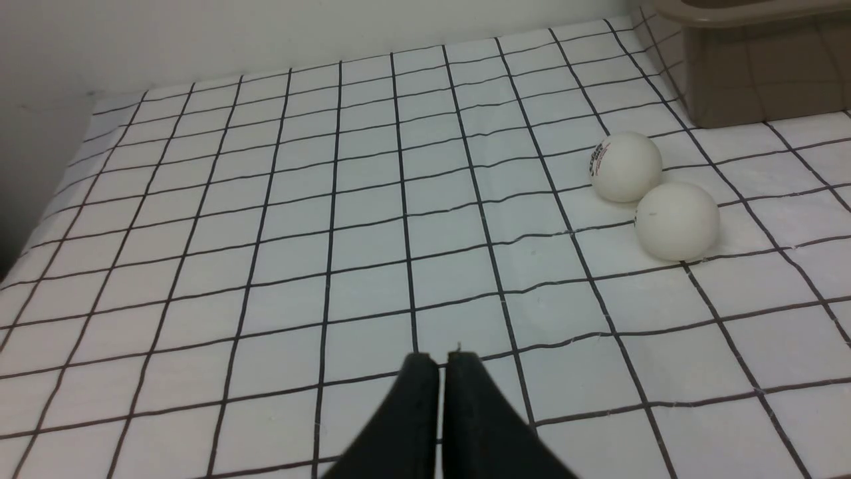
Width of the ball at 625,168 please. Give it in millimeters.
40 millimeters
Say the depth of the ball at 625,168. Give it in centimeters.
34.8 centimeters
